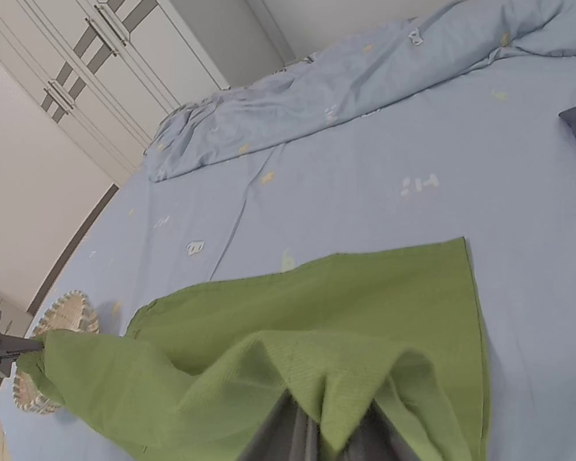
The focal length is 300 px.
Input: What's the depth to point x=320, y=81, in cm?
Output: roughly 61.8 cm
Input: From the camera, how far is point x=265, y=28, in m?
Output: roughly 1.434 m
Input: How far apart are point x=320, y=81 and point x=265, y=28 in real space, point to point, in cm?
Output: roughly 113.3 cm
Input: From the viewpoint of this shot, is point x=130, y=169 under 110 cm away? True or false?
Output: false
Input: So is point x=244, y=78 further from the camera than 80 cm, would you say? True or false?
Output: true
